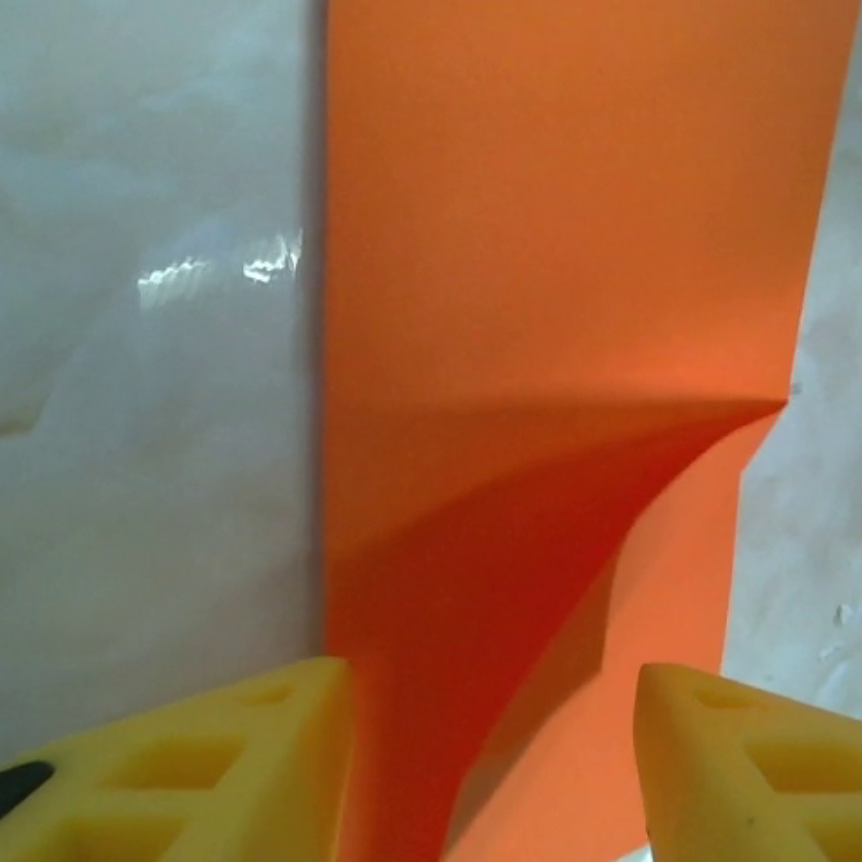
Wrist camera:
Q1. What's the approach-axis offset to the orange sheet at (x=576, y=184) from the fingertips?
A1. 5.0 cm

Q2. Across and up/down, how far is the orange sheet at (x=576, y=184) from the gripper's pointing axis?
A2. 1.3 cm to the right, 5.8 cm up

